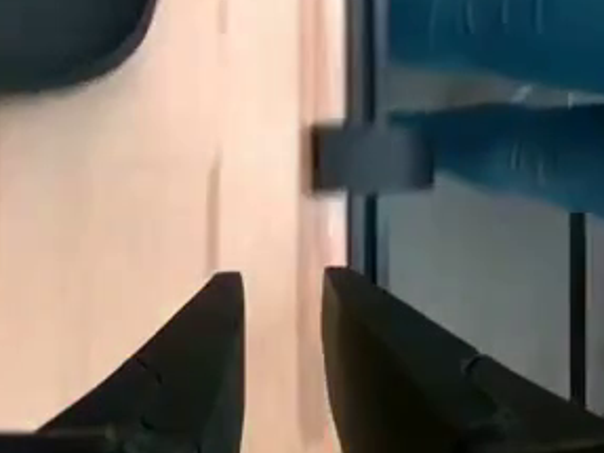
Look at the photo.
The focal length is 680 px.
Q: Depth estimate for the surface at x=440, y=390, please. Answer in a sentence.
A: From where the picture was taken, the surface at x=440, y=390 is about 70 millimeters away.
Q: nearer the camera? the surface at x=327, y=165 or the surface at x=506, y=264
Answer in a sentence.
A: Looking at the surface at x=327, y=165 and the surface at x=506, y=264, what sits nearer the lens is the surface at x=327, y=165.
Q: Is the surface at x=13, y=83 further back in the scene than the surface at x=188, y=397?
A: yes
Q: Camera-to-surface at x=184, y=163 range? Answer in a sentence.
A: The surface at x=184, y=163 has a depth from the camera of 222 millimeters.
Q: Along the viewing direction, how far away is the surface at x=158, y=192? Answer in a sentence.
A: The camera is separated from the surface at x=158, y=192 by 217 millimeters.
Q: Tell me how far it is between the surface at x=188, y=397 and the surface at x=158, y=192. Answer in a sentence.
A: Taking depth into account, the surface at x=188, y=397 and the surface at x=158, y=192 are 158 millimeters apart.
